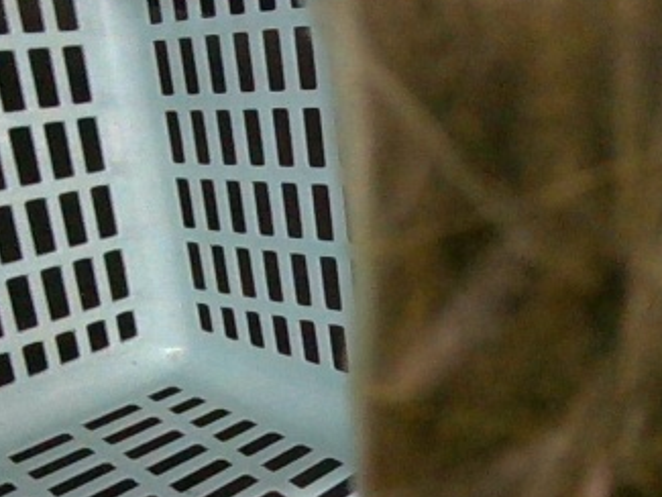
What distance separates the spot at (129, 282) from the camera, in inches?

About 14.0 inches.

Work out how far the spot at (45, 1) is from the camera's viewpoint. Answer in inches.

About 12.3 inches.

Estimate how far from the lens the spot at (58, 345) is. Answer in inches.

About 13.4 inches.

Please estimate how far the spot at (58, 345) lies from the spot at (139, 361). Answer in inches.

About 1.3 inches.

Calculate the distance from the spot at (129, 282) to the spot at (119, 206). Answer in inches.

About 1.3 inches.

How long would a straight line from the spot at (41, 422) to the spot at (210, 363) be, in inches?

About 2.7 inches.

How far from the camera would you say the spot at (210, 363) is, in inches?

About 13.6 inches.

